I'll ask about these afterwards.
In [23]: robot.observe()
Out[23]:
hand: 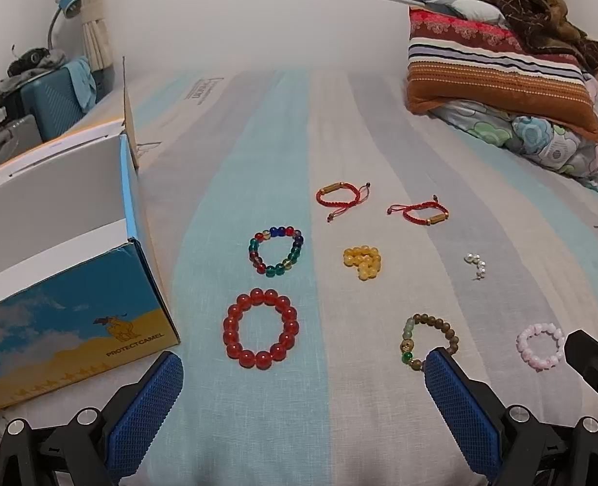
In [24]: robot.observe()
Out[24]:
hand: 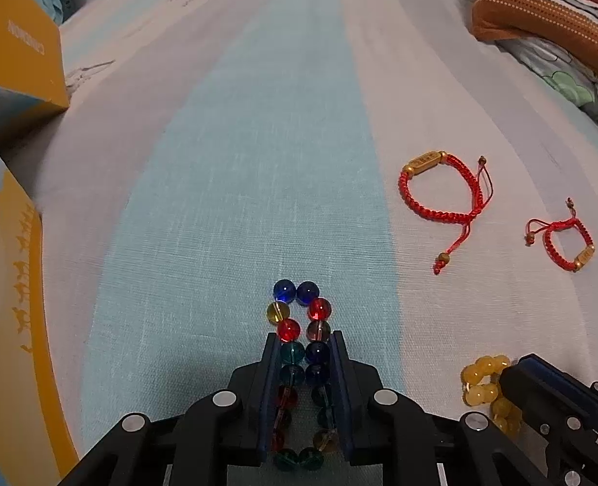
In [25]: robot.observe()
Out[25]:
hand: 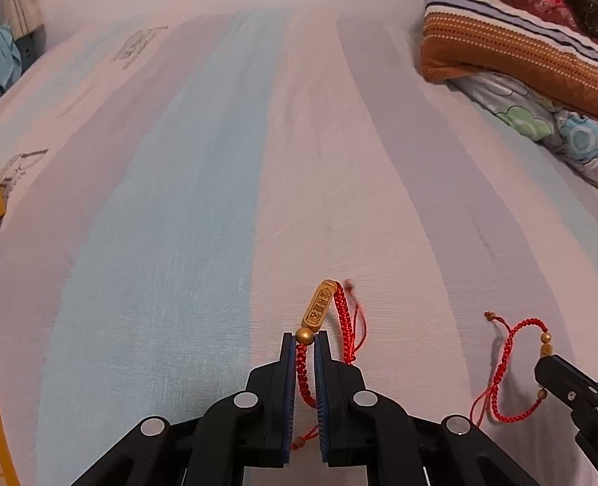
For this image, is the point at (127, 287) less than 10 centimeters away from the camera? no
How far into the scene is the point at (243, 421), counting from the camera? approximately 6.4 centimeters
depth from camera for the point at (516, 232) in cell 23 approximately 38.2 centimeters
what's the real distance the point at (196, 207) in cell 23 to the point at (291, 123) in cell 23 approximately 39.4 centimeters
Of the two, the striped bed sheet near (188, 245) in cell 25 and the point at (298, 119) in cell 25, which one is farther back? the point at (298, 119) in cell 25
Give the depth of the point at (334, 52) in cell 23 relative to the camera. approximately 107.2 centimeters
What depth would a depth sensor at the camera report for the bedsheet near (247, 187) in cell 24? approximately 16.6 centimeters
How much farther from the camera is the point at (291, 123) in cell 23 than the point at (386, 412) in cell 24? 60.9 centimeters
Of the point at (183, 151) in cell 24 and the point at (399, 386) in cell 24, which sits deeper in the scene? the point at (183, 151) in cell 24
